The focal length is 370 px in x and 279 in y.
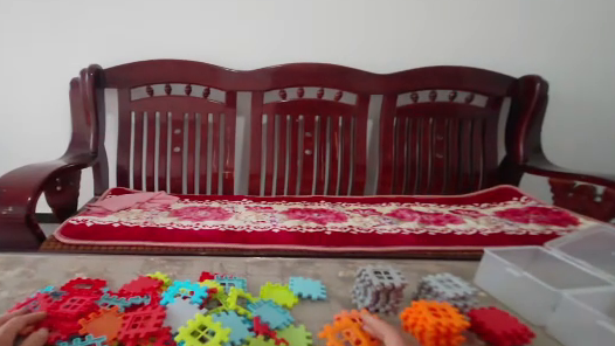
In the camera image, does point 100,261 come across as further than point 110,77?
No

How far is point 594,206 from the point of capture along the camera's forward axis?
1.363 metres

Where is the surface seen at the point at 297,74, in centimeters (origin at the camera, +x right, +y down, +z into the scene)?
(-4.7, -48.5, 138.9)

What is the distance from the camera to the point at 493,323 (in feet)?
1.701

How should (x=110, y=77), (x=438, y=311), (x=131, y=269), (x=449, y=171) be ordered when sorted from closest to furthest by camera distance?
(x=438, y=311) < (x=131, y=269) < (x=110, y=77) < (x=449, y=171)

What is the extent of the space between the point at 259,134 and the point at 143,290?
3.274 ft

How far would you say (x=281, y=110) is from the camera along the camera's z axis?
4.591ft

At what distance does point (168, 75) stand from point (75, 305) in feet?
3.627

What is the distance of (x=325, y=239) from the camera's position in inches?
38.55

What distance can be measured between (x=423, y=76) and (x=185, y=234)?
1.165 metres

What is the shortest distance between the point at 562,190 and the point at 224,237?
1.199 metres

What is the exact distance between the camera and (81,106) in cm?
117.7

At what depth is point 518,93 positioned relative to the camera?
1.574 meters

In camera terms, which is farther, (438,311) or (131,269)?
(131,269)

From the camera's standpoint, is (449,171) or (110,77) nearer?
(110,77)

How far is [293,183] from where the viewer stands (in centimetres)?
144.7

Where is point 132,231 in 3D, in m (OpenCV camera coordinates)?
(-0.461, 0.205, 0.898)

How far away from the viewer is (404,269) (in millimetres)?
675

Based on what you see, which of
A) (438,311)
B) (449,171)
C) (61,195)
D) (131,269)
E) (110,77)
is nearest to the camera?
(438,311)

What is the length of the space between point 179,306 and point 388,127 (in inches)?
49.49

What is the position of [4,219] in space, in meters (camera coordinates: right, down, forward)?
(-0.717, 0.148, 0.744)

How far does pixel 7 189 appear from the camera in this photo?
0.781 meters

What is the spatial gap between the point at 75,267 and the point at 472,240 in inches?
38.27
